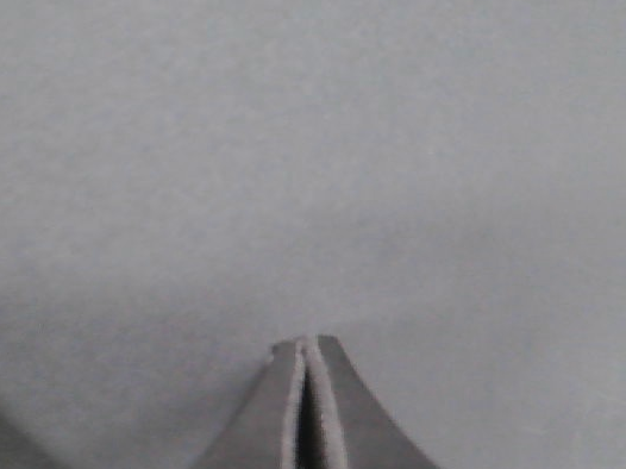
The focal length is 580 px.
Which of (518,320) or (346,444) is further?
(518,320)

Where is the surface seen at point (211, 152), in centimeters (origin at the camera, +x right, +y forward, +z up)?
(-1.8, 10.2, 1.4)

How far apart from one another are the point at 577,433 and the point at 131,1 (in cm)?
12.7

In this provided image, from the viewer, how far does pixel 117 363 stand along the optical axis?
0.10 m

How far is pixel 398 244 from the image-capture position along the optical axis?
0.12 m

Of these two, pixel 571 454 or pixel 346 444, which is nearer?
pixel 346 444

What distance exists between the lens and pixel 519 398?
12.8cm

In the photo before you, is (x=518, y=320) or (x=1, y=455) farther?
(x=518, y=320)

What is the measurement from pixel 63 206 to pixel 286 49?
47 millimetres

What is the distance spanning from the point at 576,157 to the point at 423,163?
36mm

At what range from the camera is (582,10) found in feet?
0.40

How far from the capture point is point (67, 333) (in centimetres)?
9.8

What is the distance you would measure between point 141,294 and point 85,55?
4.1 centimetres

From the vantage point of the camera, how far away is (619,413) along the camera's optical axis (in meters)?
0.13

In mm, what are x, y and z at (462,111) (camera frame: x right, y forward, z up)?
(30, 117, 25)

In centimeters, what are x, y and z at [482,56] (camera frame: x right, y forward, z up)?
(3.4, 11.7, 3.6)

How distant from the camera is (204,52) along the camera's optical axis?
0.10 m

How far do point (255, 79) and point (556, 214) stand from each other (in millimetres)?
71

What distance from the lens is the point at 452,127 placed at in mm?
117

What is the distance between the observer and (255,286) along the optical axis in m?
0.11

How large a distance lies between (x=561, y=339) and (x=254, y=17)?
93mm
